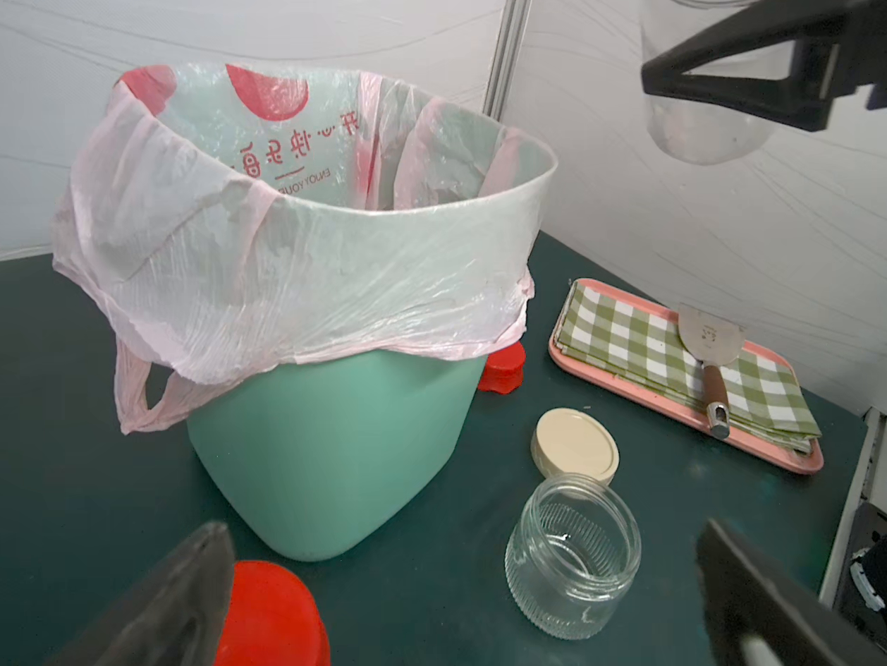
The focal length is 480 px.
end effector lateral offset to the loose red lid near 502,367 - 4 centimetres right
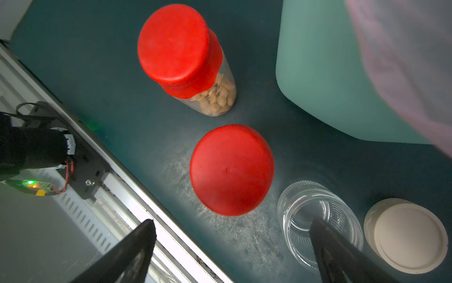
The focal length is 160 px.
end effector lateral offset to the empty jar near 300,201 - 8 centimetres right
